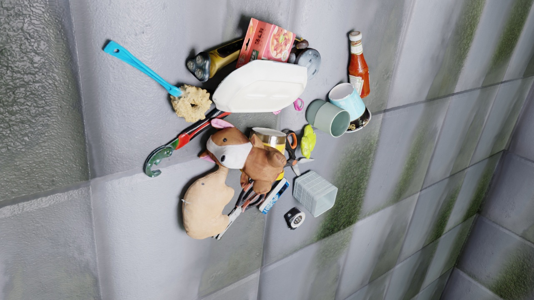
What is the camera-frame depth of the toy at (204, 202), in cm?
96.7
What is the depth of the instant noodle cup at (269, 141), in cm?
99.8
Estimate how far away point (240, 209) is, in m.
1.101
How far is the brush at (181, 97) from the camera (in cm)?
77.4
